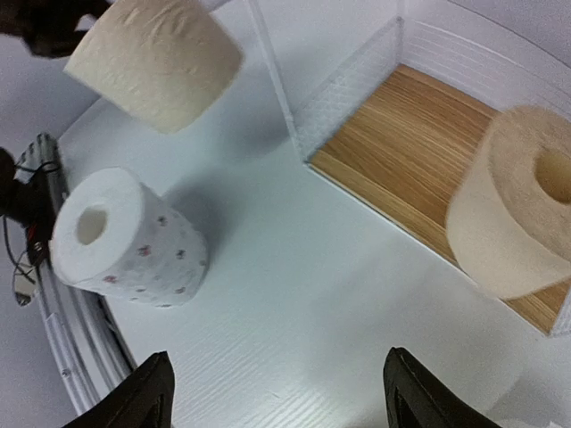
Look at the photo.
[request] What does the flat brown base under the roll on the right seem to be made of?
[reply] It seems to be made of wood or a wood-like material.
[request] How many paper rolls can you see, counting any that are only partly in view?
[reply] You can see three rolls.
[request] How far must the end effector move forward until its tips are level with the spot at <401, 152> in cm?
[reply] 22.4 cm ahead.
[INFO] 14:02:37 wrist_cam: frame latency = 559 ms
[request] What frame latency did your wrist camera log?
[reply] The logged frame latency was 559 ms.
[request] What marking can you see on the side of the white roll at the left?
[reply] It has a scattered pattern of small pinkish-red printed shapes.
